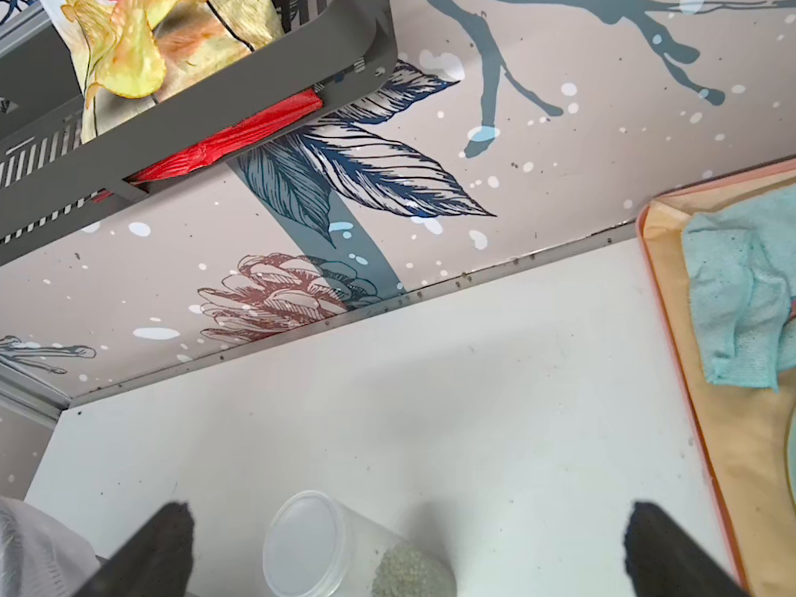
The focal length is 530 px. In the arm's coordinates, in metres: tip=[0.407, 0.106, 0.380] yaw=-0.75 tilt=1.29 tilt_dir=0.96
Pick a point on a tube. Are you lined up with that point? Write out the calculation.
Tube: pixel (357, 565)
Where the gripper would land if lowered vertically: below the image
Offset right in the image ≈ -0.133 m
Offset up in the image ≈ 0.059 m
Image right, in the arm's axes = (cos(yaw), sin(yaw)) = (cos(-0.75), sin(-0.75)) = (0.732, -0.682)
Image up, in the arm's axes = (-sin(yaw), cos(yaw)) = (0.682, 0.732)
Move = offset right × image right + offset up × image up = -0.133 × (0.732, -0.682) + 0.059 × (0.682, 0.732) = (-0.057, 0.134) m
New position = tip + move = (0.407, 0.106) + (-0.057, 0.134) = (0.350, 0.240) m
Distance to move = √((-0.057)² + 0.134²) = 0.146 m
Lined up (within 0.02 m)? 0.146 ≥ 0.02, so no
